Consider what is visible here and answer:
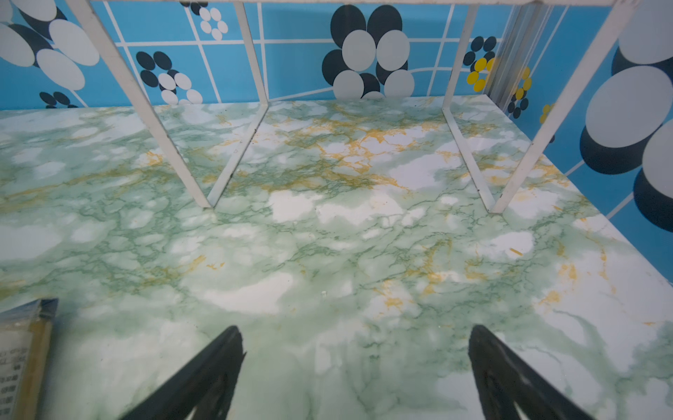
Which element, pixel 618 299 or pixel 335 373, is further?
pixel 618 299

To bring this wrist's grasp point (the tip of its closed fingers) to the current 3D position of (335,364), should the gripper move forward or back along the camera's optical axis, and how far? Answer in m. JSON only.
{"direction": "forward", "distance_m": 0.055}

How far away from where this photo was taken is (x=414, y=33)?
37.2cm

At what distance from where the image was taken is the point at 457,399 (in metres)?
0.06

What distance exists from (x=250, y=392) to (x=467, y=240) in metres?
0.19

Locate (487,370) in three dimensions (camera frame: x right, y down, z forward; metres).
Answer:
(0.041, 0.049, 0.074)

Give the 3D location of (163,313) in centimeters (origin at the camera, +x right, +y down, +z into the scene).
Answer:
(-13.8, 7.4, 16.8)

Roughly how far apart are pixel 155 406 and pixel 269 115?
0.35 meters

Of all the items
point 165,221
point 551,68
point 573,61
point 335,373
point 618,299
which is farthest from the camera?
point 551,68

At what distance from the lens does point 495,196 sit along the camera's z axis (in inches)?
9.65

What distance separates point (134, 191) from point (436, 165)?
334 mm

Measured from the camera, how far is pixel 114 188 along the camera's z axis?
25.1 centimetres

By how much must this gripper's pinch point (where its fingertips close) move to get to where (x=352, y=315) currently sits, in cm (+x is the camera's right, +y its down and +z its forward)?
(-0.1, 2.4, 7.4)

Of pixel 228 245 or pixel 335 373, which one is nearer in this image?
pixel 335 373

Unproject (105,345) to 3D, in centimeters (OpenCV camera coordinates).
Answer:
(-16.5, 8.7, 15.5)

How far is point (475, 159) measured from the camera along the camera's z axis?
0.28 meters

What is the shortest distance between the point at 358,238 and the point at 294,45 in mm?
324

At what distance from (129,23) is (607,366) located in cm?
62.9

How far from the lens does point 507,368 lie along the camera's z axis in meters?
0.07

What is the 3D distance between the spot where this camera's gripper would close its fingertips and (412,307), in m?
0.09

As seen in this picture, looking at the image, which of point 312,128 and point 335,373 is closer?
point 335,373

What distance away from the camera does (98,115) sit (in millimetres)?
354

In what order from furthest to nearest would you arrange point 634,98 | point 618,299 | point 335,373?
point 634,98 → point 618,299 → point 335,373

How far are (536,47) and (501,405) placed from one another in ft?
1.55

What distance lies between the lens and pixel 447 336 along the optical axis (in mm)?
159

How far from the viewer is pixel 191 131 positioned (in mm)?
327

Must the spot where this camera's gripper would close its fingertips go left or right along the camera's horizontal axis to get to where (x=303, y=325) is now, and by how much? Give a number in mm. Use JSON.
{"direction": "left", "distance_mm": 35}
